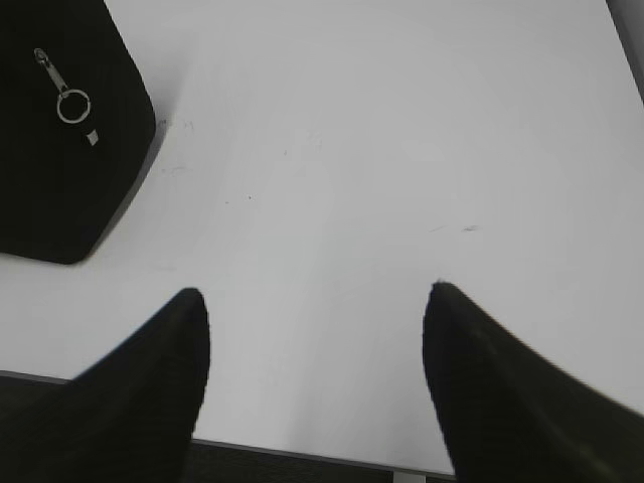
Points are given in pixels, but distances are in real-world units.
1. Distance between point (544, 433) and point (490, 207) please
~375 mm.
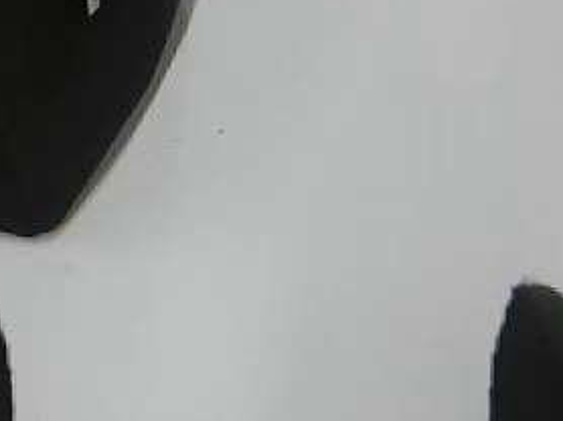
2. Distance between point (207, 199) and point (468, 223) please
~105 mm.
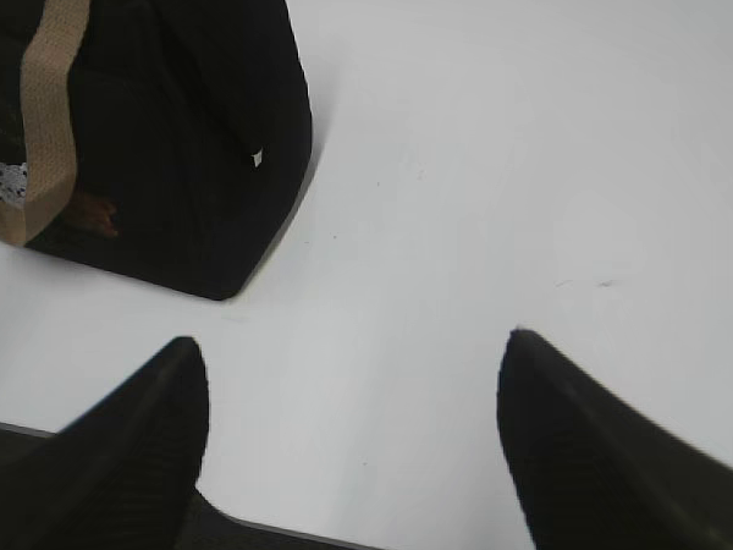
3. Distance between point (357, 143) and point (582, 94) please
~195 mm.
